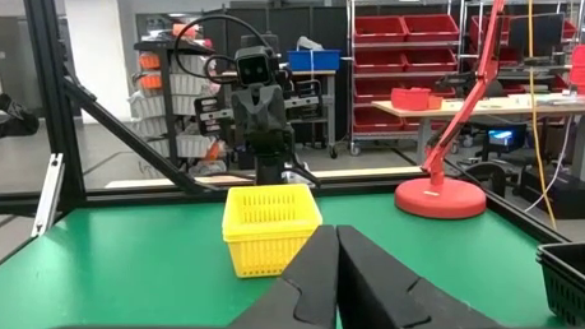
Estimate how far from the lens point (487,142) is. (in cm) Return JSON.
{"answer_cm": 343.9}
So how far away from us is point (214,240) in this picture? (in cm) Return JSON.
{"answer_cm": 58.3}
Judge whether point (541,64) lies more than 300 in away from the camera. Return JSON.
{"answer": false}
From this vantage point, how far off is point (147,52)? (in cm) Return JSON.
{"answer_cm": 250.2}
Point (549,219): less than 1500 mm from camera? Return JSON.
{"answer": false}
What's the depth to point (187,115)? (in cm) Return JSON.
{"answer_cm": 260.2}
